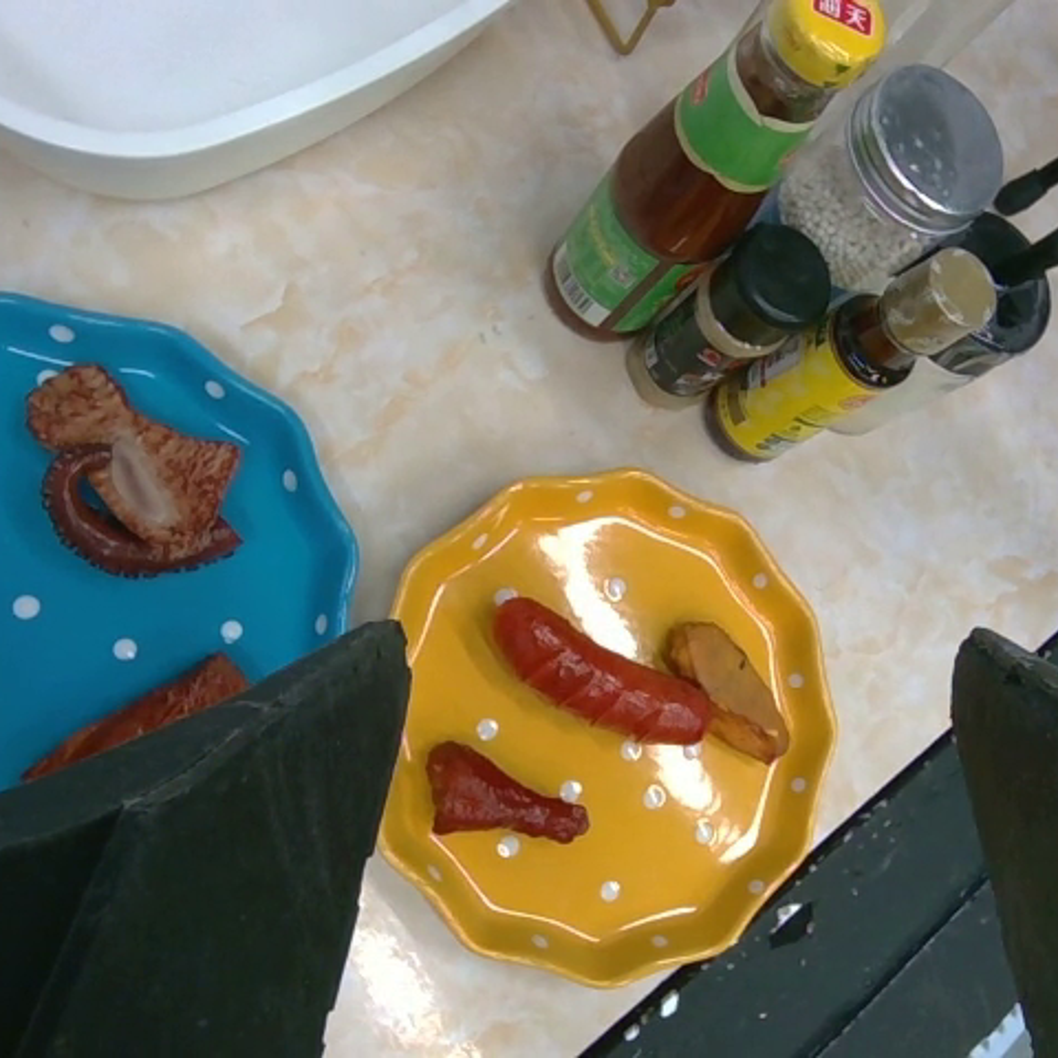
The sausage at pixel (631, 699) is roughly 2.6 centimeters across.
The length of the sausage at pixel (631, 699) is about 9.1 centimeters.
The distance from the camera to the yellow dotted plate at pixel (611, 904) is 36.9 centimeters.
The depth of the sausage at pixel (631, 699) is 35.9 centimeters.
